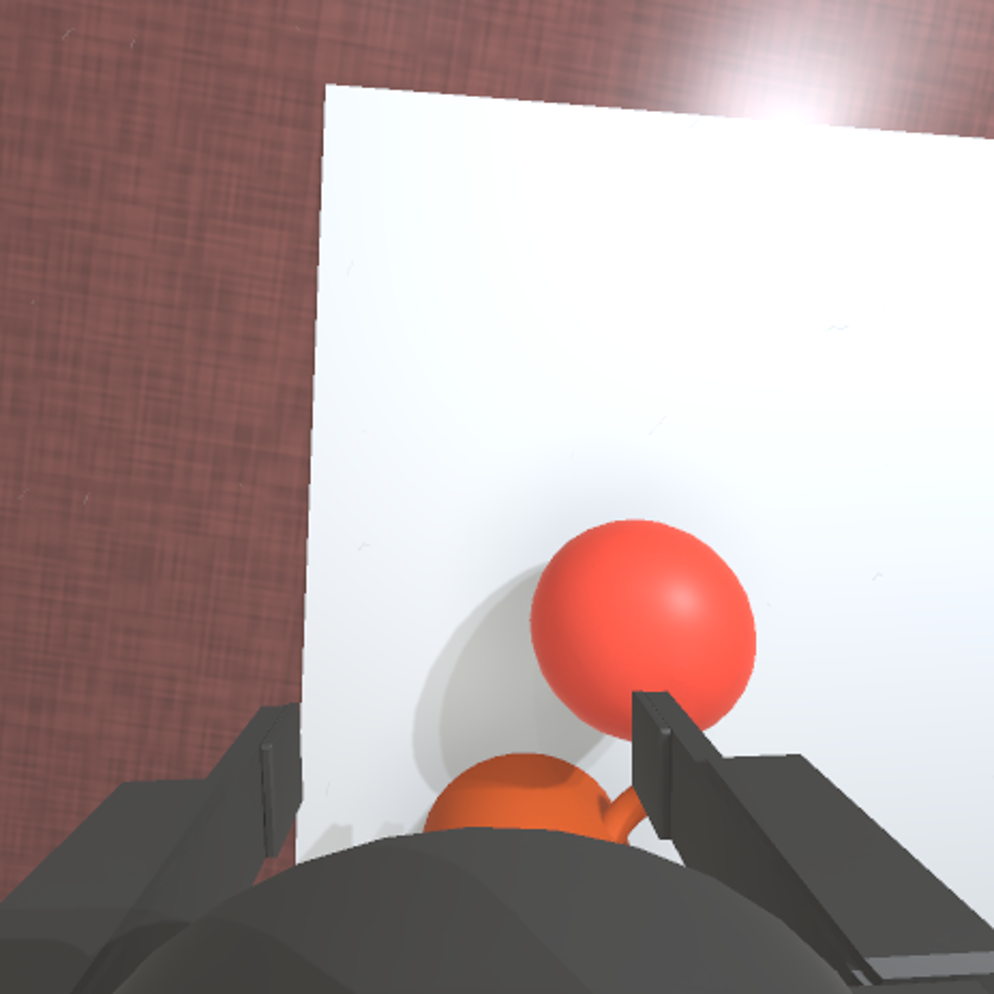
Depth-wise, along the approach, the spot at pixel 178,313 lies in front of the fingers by nine centimetres.
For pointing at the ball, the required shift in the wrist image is up.
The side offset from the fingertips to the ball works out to four centimetres right.
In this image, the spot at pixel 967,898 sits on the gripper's right.
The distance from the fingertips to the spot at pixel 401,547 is ten centimetres.
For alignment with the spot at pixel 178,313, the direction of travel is left.
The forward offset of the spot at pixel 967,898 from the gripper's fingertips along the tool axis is nine centimetres.
